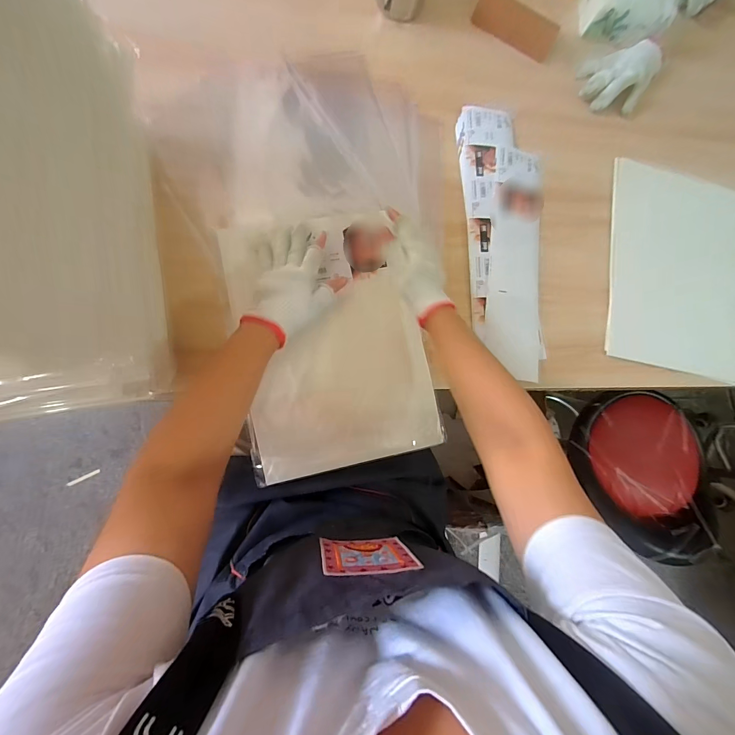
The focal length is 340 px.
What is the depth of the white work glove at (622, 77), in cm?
63.1
